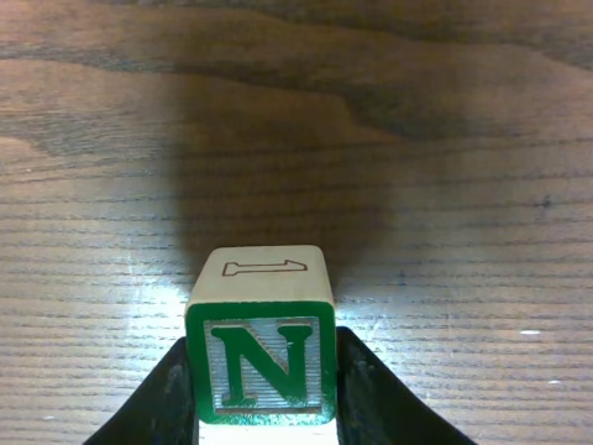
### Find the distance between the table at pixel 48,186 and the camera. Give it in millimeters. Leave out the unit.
100

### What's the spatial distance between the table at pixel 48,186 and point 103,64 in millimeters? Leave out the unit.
35

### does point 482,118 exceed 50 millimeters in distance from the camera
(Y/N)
Y

